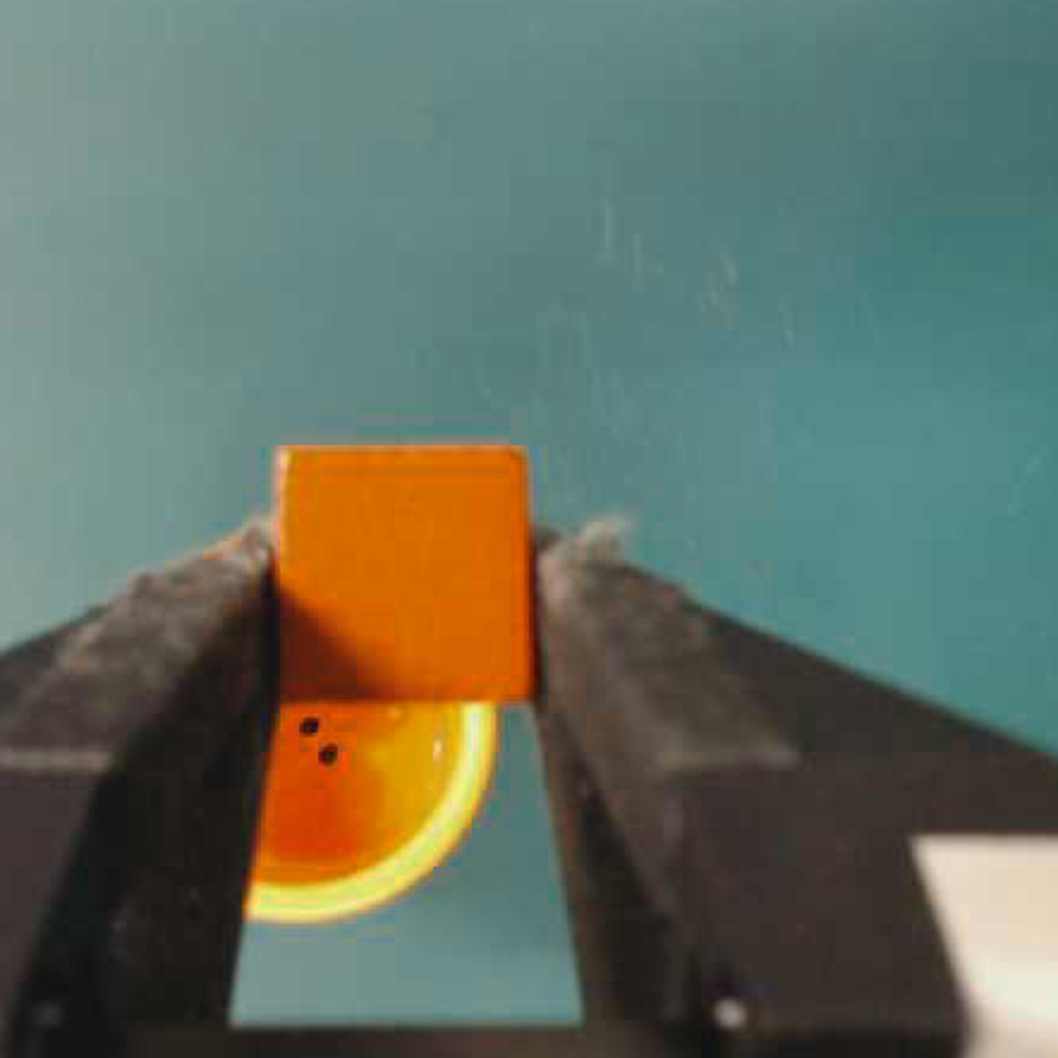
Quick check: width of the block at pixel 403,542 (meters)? 0.023 meters.
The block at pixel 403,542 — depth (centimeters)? 14.1 centimeters.
